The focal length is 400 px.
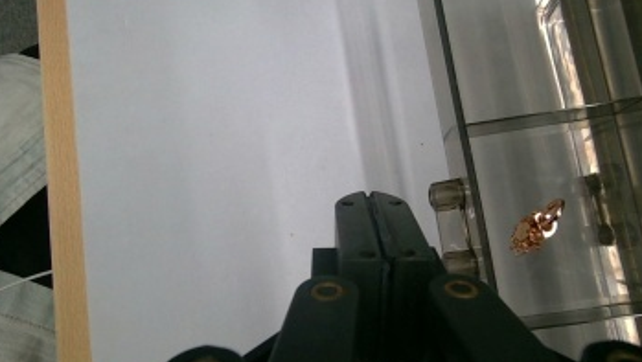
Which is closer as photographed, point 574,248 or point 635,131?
point 635,131

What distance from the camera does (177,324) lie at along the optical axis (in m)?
0.18

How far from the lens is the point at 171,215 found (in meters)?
0.19

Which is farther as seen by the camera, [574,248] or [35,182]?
[35,182]

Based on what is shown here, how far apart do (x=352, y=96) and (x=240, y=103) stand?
0.180 ft

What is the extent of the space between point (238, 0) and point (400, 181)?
122mm

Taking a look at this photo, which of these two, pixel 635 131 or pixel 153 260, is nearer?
pixel 635 131

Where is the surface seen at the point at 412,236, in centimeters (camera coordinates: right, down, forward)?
(1.9, 1.2, 8.4)

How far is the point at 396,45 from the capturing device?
199 mm

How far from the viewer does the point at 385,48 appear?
0.653 ft

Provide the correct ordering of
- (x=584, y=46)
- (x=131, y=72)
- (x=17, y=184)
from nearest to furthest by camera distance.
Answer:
(x=584, y=46)
(x=131, y=72)
(x=17, y=184)

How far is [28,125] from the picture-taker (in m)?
0.28

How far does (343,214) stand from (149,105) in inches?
5.69

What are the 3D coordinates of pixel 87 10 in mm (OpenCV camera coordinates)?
(-119, -87, 210)

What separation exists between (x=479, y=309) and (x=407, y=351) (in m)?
0.02

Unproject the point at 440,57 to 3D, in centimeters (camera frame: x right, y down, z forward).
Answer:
(5.9, -6.0, 19.7)

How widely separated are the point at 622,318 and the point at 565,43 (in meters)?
0.13

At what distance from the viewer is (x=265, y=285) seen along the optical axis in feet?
0.60

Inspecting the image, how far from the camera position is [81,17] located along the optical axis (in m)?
0.21

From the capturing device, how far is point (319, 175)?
0.19 meters

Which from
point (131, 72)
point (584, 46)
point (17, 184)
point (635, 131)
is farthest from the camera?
point (17, 184)

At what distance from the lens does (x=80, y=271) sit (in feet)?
0.67

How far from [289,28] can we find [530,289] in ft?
0.56
